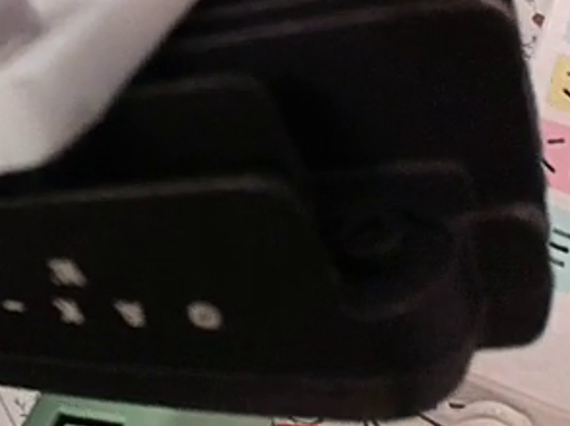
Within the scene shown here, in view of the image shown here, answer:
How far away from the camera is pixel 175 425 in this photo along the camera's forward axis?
0.292 feet

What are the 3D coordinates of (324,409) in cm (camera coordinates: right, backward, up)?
(0.3, -3.9, -1.2)

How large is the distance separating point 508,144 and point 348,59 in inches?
0.42

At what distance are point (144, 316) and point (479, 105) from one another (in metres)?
0.023

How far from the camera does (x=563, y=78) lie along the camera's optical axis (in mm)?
292

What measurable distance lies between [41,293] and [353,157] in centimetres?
2.1

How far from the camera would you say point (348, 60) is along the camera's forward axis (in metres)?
0.037

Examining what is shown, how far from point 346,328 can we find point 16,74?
2.1cm

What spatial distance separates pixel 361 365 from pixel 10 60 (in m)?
0.025

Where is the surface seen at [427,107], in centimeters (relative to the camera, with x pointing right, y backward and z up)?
(0.8, -3.7, 0.6)

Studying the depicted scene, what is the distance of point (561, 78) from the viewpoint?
11.53 inches

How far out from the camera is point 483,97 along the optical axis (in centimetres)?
3.6

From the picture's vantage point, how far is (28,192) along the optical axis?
0.114 feet

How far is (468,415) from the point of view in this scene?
0.715ft

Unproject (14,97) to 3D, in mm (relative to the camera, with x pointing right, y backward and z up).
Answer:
(-13, -30, 6)

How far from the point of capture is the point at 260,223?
1.26 inches

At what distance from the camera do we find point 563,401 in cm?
21.8
